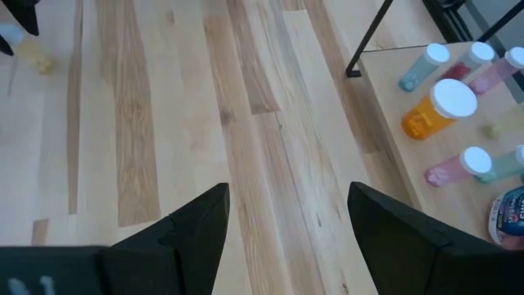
1. Is the gripper to the right or left of the pink bottle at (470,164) in the image?
left
2. To place the pink bottle at the white cap at (453,97), would a person move it down or up in the picture?
up
3. left or right: the white cap at (453,97) position relative to gripper in the image?
right
